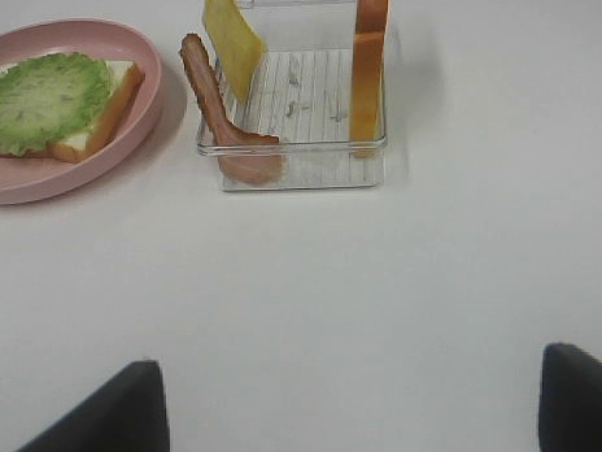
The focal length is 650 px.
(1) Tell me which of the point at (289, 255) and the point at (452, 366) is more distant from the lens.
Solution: point at (289, 255)
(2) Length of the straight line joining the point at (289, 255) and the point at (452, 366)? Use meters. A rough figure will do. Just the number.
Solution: 0.13
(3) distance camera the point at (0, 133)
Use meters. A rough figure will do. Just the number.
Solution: 0.52
